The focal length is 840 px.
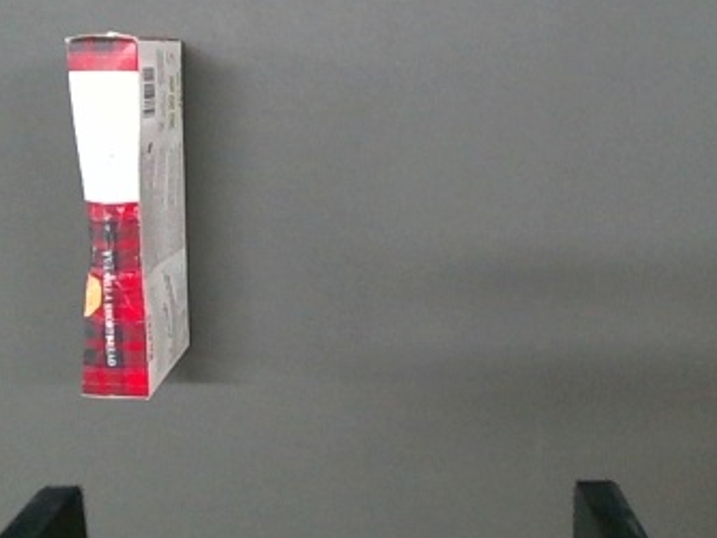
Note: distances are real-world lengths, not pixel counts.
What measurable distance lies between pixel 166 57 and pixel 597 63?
0.867 feet

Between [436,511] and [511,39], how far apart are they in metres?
0.333

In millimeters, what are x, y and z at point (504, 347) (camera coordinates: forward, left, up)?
(572, -100, -53)

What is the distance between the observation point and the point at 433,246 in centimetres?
55.4

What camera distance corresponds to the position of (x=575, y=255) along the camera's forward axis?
55.1 cm

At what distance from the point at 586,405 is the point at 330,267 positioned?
20.2 centimetres

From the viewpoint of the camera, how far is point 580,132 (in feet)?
1.734

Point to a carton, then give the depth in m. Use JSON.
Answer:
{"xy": [130, 218], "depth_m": 0.454}

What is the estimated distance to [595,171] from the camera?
1.754 ft

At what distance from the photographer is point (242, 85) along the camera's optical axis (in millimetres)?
527

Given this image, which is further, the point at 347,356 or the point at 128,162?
the point at 347,356

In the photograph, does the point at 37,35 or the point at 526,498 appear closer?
the point at 37,35

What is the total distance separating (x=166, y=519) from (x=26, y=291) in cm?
19.1

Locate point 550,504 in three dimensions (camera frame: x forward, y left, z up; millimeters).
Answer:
(624, -143, -174)

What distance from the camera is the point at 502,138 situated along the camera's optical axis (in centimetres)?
53.2

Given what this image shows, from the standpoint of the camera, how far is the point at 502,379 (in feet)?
1.898

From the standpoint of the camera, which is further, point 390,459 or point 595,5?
point 390,459

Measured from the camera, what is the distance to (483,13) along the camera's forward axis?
1.673ft
